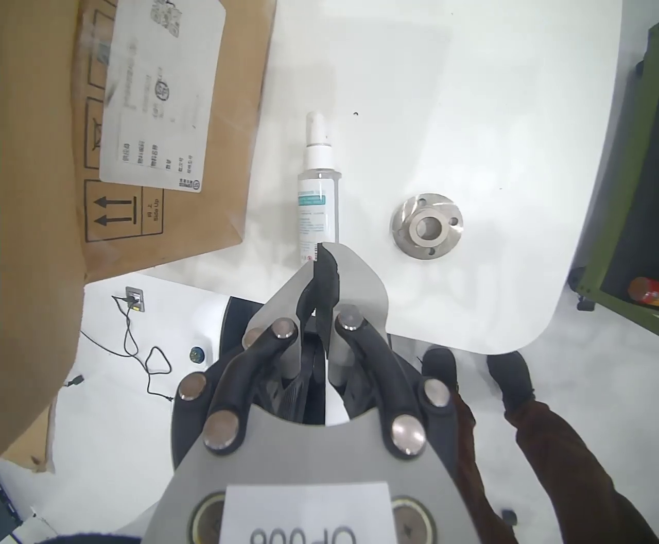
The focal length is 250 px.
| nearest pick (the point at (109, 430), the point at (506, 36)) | point at (506, 36) |
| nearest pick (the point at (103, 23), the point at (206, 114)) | point at (103, 23) |
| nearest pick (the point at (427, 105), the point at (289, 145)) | point at (427, 105) |
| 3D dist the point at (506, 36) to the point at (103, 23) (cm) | 25.4 |
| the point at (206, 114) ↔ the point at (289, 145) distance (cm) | 8.0 |
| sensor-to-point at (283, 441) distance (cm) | 5.6 |
